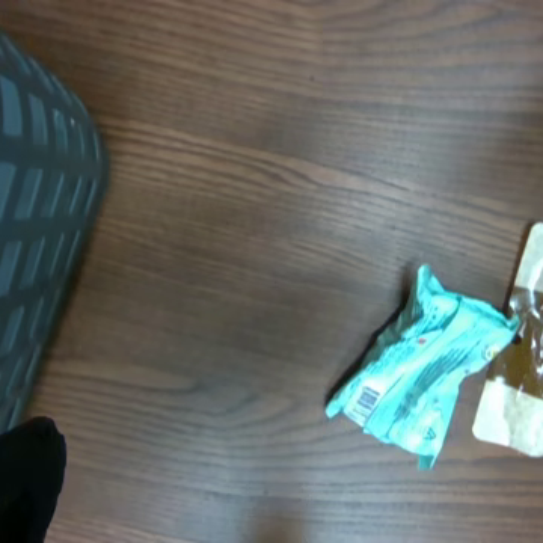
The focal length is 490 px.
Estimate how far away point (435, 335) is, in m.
0.308
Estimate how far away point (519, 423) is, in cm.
34.4
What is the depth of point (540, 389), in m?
0.337
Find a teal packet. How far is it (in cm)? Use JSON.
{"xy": [448, 334], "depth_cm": 30.7}
